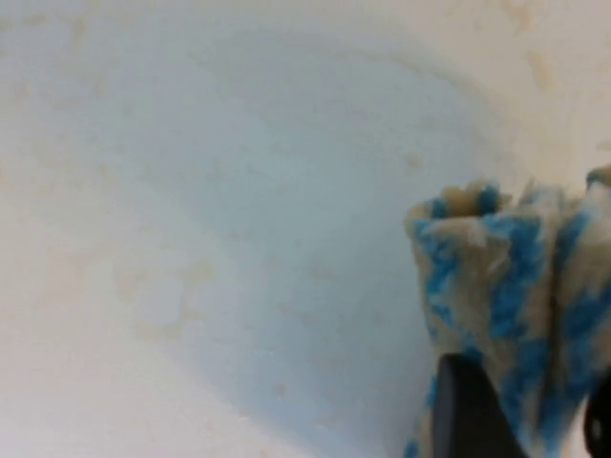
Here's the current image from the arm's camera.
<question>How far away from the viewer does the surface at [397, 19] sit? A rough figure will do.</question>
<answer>0.19 meters.</answer>
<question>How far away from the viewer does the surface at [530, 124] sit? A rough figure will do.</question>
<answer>0.18 meters.</answer>
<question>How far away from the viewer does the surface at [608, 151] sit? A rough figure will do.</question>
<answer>0.18 meters.</answer>
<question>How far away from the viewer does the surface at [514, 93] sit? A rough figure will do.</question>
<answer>0.18 meters.</answer>
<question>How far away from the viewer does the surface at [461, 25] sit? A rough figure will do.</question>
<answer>0.18 meters.</answer>
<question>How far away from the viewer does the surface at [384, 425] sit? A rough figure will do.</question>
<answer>0.19 meters.</answer>
